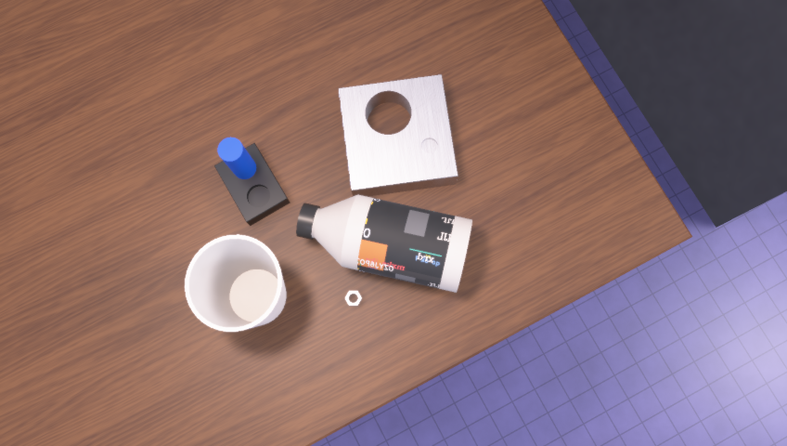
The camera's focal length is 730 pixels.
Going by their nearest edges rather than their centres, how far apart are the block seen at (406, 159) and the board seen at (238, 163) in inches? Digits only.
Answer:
2
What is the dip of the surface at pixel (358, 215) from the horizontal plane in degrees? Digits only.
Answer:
16
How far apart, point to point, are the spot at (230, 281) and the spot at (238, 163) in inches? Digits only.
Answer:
4
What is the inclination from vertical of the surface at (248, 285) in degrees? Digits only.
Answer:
90
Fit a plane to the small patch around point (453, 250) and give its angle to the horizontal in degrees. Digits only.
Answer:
6
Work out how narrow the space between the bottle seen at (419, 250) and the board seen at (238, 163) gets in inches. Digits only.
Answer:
1
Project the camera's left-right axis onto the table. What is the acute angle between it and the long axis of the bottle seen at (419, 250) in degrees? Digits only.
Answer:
13
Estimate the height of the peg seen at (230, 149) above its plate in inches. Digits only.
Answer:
2
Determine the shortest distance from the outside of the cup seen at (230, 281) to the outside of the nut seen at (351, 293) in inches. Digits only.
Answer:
2
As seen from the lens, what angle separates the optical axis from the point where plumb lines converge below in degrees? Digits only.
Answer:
12
